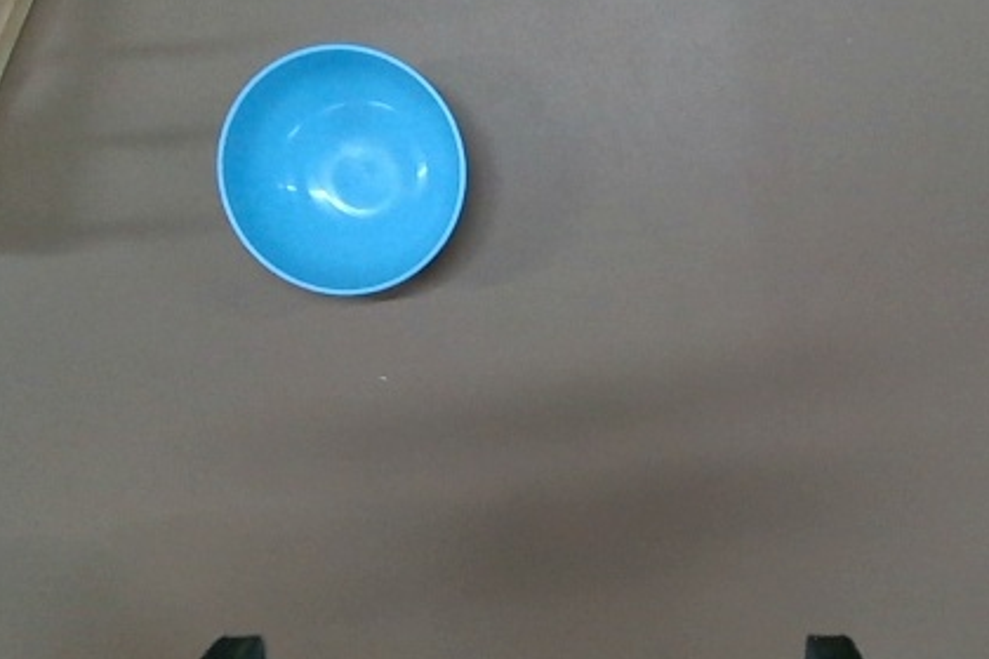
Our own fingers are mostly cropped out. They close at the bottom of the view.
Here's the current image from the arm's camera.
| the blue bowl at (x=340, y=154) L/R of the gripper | Left. |
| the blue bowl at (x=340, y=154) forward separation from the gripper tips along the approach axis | 15in. |
